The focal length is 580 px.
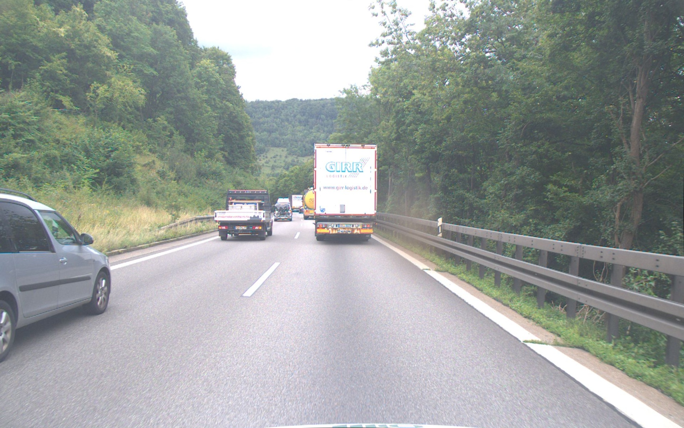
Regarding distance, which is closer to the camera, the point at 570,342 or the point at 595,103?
the point at 570,342

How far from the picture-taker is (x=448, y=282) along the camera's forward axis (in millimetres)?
12128

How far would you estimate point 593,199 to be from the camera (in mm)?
17300

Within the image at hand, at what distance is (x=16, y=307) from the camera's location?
578cm

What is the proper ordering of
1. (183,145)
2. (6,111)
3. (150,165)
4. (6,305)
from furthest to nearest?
(183,145) > (150,165) > (6,111) > (6,305)

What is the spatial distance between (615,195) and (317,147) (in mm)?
11649

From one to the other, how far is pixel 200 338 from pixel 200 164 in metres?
66.3

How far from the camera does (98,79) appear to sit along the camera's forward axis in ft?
214

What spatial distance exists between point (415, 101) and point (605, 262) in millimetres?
29906

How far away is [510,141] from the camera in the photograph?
21.2 m

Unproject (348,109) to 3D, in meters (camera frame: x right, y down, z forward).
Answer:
(0.07, -12.48, 74.43)

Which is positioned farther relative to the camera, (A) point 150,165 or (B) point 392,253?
(A) point 150,165

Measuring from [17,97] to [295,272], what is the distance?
46626 mm

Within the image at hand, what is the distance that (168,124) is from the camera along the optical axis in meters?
79.2

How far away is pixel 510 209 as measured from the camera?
854 inches

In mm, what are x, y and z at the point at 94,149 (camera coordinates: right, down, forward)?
(-21959, -5018, 50021)

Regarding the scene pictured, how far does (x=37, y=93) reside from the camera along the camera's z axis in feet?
170

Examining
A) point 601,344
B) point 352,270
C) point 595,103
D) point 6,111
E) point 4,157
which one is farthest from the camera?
point 6,111

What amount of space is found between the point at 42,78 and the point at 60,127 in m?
7.88

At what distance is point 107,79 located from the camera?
6544cm

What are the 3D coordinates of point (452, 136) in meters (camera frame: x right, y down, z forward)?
(6.44, -4.29, 35.13)

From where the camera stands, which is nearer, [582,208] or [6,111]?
[582,208]

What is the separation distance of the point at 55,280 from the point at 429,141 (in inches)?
1382
